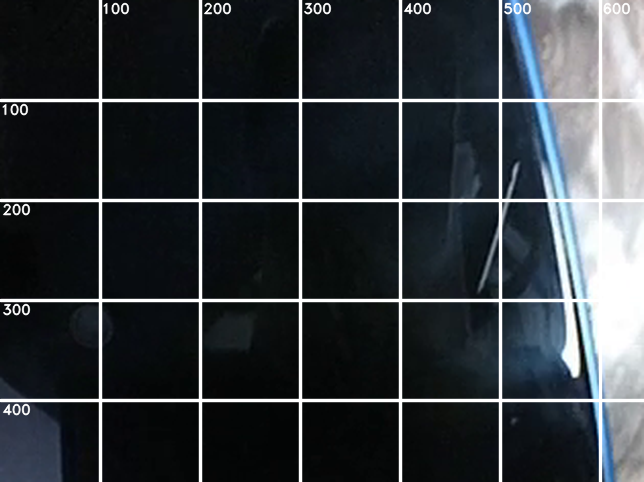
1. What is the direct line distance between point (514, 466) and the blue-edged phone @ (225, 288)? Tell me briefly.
That's roughly 3.8 cm.
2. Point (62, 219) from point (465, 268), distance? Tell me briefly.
Roughly 4.3 cm in a straight line.
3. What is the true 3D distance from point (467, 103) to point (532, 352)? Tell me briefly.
My estimate is 2.8 cm.
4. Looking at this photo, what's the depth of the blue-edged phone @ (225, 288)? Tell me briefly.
Close to 7.2 cm.
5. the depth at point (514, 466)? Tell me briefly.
About 7.5 cm from the camera.
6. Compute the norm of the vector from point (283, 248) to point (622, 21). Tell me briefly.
Around 4.4 cm, point to point.
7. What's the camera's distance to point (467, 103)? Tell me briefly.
6.9 cm from the camera.
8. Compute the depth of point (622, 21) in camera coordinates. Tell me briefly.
6.9 cm or so.
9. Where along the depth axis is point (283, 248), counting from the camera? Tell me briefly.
Roughly 7.1 cm from the viewpoint.
